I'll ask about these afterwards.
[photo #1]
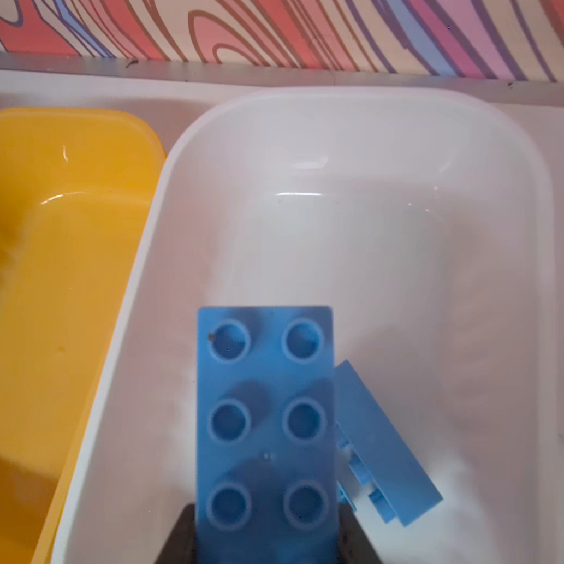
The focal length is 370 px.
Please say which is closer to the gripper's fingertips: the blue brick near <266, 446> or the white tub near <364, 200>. blue brick
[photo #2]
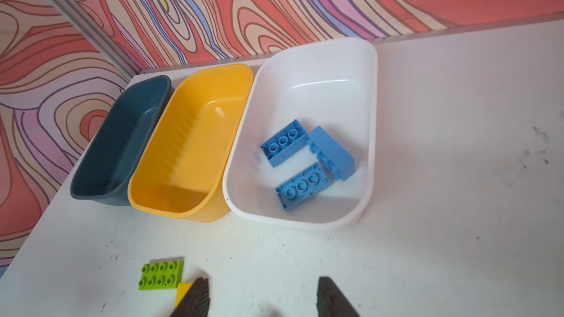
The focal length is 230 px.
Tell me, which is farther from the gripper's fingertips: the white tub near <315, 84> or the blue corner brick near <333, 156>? white tub
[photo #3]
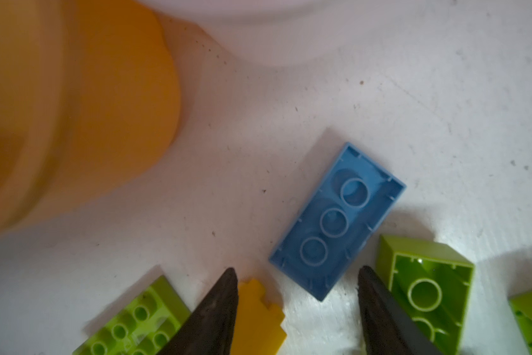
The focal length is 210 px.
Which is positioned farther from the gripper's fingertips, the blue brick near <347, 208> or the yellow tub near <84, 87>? yellow tub
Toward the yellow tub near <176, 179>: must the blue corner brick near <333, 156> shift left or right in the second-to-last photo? left
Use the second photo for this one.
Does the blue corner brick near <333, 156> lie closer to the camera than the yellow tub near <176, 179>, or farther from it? closer
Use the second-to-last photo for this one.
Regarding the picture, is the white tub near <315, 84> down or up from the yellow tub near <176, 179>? up
